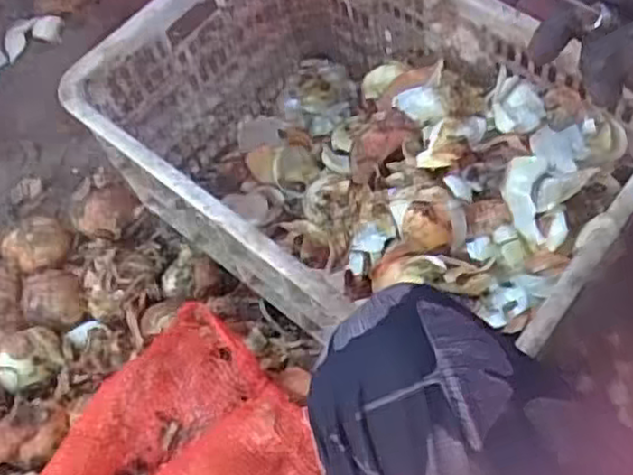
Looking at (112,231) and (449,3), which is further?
(112,231)

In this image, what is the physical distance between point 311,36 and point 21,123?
44.4 centimetres

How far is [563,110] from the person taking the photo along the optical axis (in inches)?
27.15

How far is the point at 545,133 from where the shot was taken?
0.651 m

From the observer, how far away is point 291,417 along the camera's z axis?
26.07 inches

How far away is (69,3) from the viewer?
120.4 centimetres

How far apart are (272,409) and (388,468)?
14.32 inches

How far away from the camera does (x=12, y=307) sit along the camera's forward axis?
2.879 ft

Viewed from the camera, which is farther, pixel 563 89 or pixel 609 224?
pixel 563 89

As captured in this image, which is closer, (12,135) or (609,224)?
(609,224)

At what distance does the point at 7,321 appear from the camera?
85.4 cm

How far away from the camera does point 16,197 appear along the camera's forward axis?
99.5 cm

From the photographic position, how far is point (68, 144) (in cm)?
103.8

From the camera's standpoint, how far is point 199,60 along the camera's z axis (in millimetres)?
843

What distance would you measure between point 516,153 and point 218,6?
1.305 feet

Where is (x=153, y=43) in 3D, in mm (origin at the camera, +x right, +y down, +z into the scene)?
(-171, -205, 759)

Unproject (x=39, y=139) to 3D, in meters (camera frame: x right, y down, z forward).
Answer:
(-0.396, -0.142, 1.054)

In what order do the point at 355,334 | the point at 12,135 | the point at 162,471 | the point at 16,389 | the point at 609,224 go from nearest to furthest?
1. the point at 355,334
2. the point at 609,224
3. the point at 162,471
4. the point at 16,389
5. the point at 12,135

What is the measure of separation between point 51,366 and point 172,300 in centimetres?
14.8

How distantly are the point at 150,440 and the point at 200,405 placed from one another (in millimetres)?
58

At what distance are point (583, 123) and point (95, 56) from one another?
0.483 metres

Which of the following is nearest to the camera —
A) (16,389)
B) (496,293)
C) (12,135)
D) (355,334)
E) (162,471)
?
(355,334)

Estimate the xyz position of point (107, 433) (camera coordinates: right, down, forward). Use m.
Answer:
(-0.198, 0.188, 0.703)
